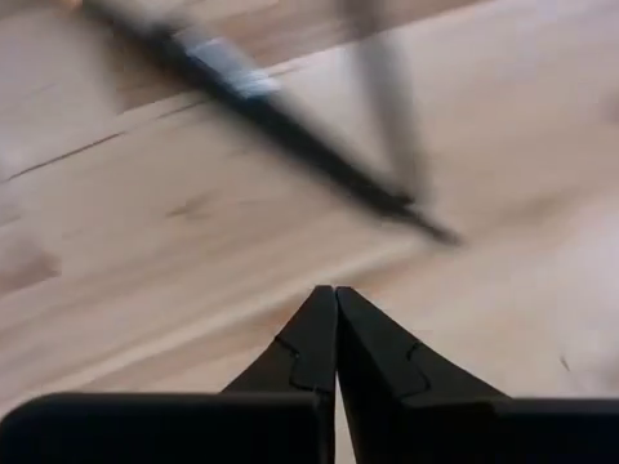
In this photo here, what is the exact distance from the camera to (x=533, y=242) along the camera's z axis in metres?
0.225

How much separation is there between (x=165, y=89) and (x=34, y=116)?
0.040 meters

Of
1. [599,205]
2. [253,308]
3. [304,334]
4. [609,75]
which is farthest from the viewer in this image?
[599,205]

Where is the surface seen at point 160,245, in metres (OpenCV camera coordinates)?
(-0.055, 0.005, 0.152)

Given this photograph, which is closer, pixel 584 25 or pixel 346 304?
pixel 346 304

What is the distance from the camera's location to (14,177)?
0.127 metres

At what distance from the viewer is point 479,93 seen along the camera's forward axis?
178mm

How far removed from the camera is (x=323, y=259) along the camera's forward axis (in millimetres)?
180

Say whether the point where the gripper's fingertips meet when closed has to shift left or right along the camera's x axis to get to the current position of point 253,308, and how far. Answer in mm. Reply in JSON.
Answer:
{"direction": "left", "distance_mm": 29}

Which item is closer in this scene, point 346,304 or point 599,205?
point 346,304

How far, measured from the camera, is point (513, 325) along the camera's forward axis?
0.804 feet

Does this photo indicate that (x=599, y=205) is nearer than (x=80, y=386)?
No

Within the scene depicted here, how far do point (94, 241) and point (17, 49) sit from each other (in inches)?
2.47

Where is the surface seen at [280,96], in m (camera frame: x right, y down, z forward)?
(-0.010, -0.048, 0.148)

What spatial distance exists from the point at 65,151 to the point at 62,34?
0.035 meters

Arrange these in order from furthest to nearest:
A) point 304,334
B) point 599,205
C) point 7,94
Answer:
point 599,205, point 7,94, point 304,334

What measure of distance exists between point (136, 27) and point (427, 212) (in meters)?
0.136

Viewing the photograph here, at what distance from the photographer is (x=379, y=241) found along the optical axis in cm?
18.7

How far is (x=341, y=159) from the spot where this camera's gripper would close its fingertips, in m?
0.074

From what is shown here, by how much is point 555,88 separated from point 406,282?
0.361 feet

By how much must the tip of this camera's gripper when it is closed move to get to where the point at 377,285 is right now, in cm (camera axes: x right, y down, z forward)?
(2.6, 0.5, 8.7)

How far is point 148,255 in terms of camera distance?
0.152 metres

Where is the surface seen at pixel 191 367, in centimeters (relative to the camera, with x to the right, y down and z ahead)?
(-5.1, 5.8, 17.6)

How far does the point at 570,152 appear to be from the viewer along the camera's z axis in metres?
0.210

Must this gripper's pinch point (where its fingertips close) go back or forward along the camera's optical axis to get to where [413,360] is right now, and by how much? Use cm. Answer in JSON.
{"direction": "back", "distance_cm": 4.3}

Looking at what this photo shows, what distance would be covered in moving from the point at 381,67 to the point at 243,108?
55 millimetres

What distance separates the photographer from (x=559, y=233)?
229 millimetres
